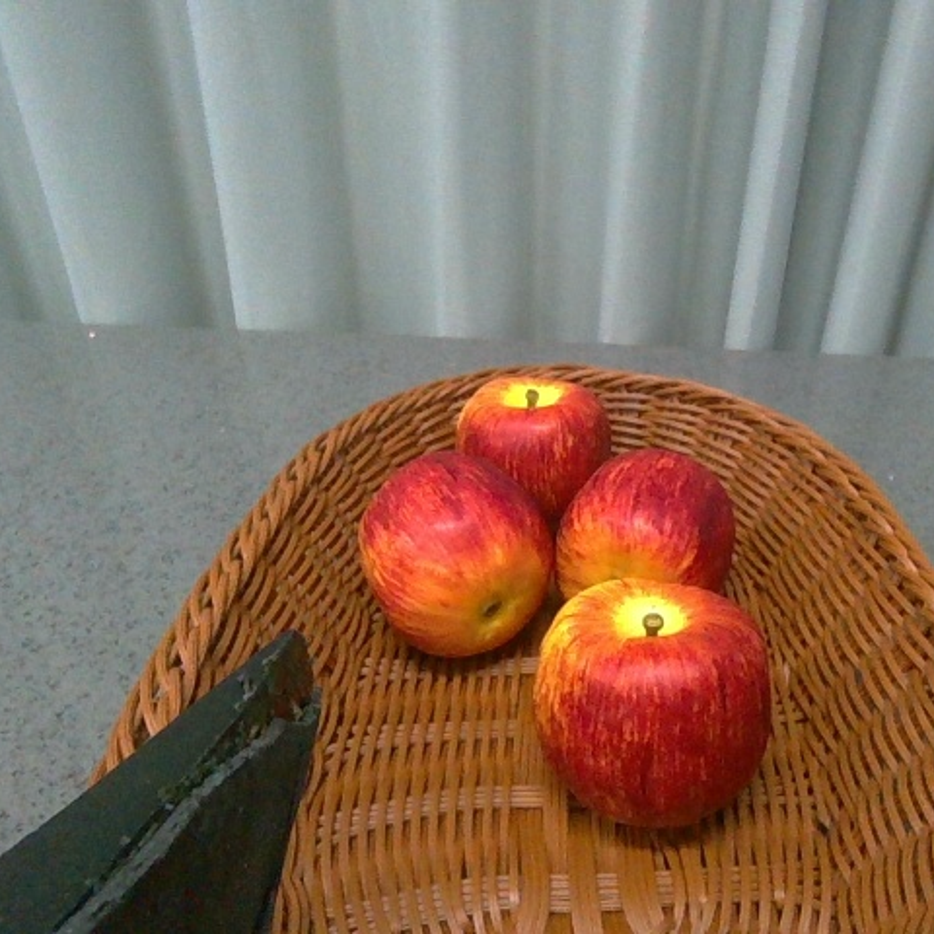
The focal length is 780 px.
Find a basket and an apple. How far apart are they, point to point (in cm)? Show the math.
Basket: pixel (434, 822), depth ~ 23.3 cm
Apple: pixel (458, 549), depth ~ 26.2 cm
Offset in the image plane ~ 8.0 cm
Depth offset = 26.2 - 23.3 = 2.9 cm
Straight-line distance = sqrt(offset in the image plane**2 + depth offset**2) = sqrt(8.0**2 + 2.9**2) = 8.5 cm
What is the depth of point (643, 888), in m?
0.217
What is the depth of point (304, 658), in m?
0.091
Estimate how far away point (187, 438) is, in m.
0.458
